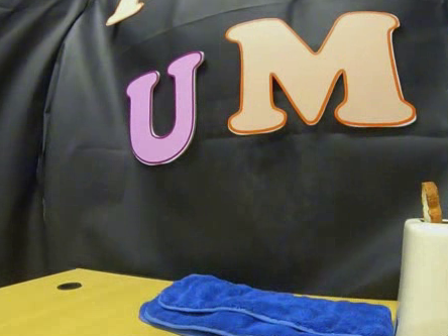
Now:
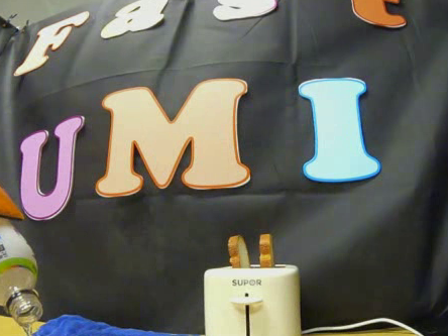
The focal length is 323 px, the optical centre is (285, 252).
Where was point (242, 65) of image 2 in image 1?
[385, 0]
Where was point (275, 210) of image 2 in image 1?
[447, 156]
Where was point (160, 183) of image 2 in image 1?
[308, 119]
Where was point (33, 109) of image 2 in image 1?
[136, 53]
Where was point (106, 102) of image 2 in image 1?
[230, 34]
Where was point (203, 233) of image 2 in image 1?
[360, 178]
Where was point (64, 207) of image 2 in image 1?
[185, 149]
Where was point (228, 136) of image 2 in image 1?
[386, 70]
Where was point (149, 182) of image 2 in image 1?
[295, 118]
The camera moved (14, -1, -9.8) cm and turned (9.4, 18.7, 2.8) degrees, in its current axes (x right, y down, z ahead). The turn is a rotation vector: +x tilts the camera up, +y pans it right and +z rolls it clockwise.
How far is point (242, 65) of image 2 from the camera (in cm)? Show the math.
In image 1: (385, 0)
Lens distortion: too large to triangulate
Depth by eye ≈ 79.3 cm
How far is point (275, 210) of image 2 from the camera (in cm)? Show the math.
In image 1: (447, 156)
Lens distortion: too large to triangulate
Depth by eye ≈ 79.5 cm
